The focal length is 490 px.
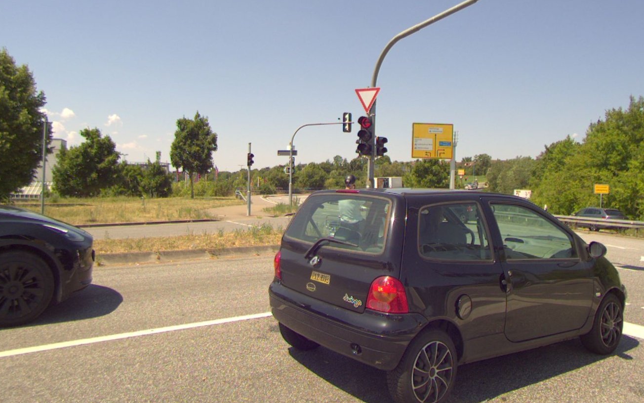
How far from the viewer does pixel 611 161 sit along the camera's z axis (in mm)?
40557

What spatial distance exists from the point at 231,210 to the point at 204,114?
2571cm

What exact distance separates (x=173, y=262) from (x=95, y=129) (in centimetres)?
3910

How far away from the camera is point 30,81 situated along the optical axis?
23565 mm

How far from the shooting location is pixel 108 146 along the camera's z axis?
4149 centimetres

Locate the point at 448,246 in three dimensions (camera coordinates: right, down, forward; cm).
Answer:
(101, 35, 394)

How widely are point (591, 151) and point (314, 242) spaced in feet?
147

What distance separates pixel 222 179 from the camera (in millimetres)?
69775

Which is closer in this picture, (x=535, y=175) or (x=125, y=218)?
(x=125, y=218)

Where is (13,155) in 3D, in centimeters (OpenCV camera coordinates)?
(-1504, -214, 2294)

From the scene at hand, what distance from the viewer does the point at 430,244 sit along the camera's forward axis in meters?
4.22

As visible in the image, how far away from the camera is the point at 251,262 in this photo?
27.7 ft

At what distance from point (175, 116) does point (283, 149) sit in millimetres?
15597

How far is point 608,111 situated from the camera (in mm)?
45622

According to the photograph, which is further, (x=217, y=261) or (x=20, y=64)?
(x=20, y=64)

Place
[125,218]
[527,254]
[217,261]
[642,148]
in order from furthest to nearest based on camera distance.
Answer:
1. [642,148]
2. [125,218]
3. [217,261]
4. [527,254]

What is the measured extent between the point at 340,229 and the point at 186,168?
4364 centimetres

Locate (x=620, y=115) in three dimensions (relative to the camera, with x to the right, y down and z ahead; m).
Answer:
(25.26, -6.99, 42.21)

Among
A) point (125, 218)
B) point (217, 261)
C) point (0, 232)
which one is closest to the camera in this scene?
point (0, 232)

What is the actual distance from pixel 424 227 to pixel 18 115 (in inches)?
933

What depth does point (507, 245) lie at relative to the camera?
4.76m

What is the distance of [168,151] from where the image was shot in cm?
4388

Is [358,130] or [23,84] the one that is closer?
[358,130]
